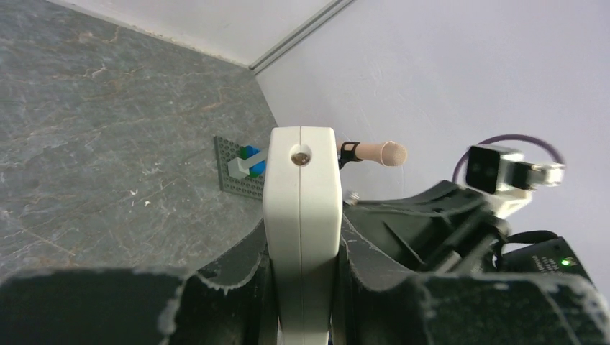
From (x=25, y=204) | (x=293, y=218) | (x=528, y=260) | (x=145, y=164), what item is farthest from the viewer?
(x=145, y=164)

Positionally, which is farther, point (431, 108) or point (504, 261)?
point (431, 108)

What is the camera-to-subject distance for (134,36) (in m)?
0.599

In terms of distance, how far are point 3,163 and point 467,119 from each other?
0.844 metres

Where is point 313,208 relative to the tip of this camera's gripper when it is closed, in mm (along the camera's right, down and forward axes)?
(3, -11, -70)

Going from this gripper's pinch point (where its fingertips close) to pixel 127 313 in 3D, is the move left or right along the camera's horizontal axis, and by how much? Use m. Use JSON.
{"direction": "left", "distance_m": 0.017}

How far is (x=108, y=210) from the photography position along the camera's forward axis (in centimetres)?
41.5

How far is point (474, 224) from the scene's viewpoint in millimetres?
254

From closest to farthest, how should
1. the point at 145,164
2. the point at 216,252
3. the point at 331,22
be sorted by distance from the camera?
the point at 145,164, the point at 216,252, the point at 331,22

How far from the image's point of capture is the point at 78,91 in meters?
0.452

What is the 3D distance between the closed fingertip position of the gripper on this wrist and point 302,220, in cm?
7.0

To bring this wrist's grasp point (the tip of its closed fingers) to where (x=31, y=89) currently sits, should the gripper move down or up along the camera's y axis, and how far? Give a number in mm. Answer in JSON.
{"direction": "up", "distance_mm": 128}

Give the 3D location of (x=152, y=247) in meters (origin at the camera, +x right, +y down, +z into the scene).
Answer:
(-0.227, 0.108, 0.443)

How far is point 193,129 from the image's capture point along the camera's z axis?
0.622m

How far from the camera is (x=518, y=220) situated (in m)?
0.722

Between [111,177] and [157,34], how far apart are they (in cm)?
37.8

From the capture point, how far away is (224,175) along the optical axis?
627 millimetres

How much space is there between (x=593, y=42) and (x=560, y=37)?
0.059 metres

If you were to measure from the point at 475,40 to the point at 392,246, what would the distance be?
69.2 cm

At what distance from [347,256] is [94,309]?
0.064 meters

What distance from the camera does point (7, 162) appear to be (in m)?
0.347

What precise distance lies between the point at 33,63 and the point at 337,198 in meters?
0.534

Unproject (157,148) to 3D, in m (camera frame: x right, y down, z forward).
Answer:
(-0.261, -0.041, 0.527)

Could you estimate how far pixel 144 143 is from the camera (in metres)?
0.509

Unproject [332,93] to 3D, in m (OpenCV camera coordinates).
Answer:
(0.066, -0.230, 0.896)

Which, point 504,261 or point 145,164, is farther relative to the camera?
point 145,164

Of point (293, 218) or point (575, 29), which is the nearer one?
point (293, 218)
